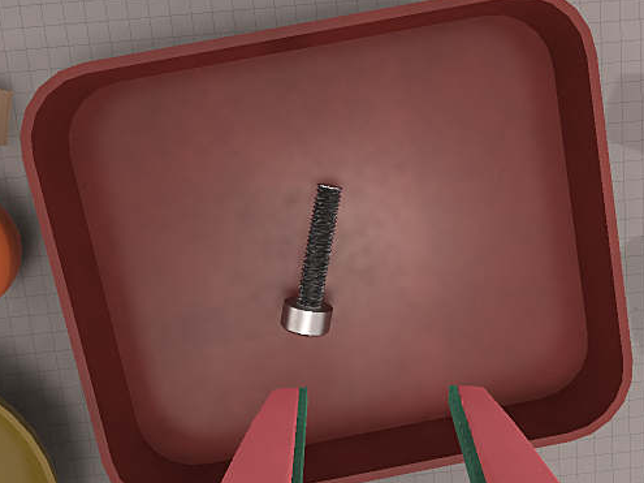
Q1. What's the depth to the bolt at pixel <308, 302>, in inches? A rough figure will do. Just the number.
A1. 10

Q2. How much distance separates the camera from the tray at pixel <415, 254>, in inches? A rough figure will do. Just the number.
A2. 11

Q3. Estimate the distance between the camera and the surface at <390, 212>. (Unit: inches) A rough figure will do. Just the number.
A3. 11

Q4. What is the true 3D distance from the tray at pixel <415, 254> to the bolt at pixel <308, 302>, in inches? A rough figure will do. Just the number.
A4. 2

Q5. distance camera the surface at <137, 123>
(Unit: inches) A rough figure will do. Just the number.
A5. 11

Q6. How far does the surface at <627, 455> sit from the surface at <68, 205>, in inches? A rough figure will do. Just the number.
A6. 12

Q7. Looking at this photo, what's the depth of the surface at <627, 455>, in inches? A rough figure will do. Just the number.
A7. 12

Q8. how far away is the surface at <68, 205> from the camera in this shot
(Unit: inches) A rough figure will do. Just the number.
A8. 10

